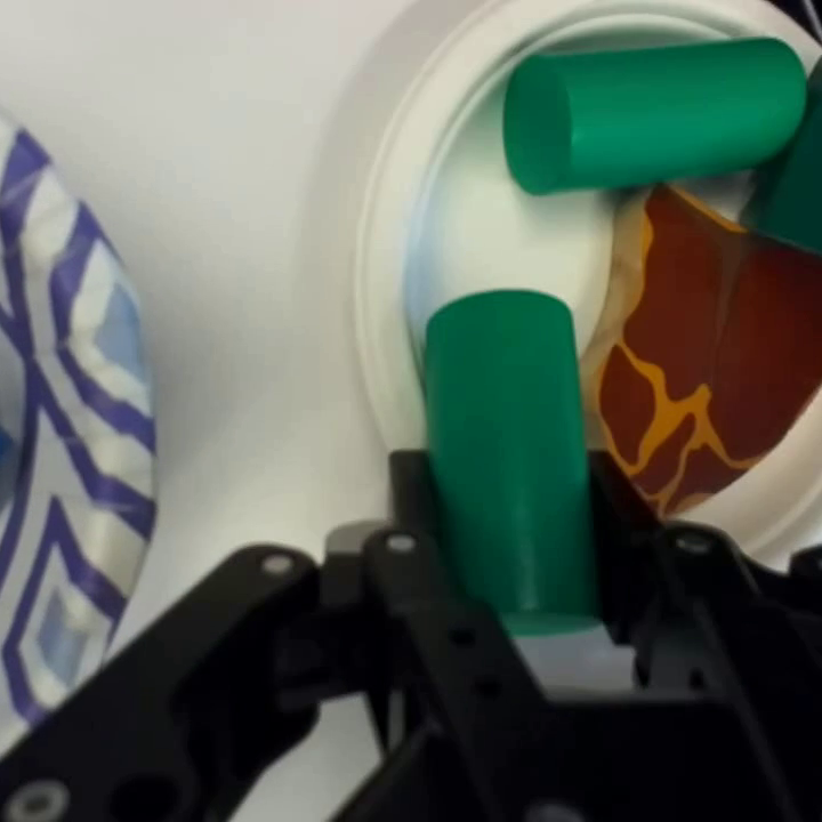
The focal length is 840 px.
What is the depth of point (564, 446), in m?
0.153
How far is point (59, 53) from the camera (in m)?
0.165
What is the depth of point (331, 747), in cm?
18.3
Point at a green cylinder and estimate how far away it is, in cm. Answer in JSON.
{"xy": [650, 115], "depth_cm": 17.4}
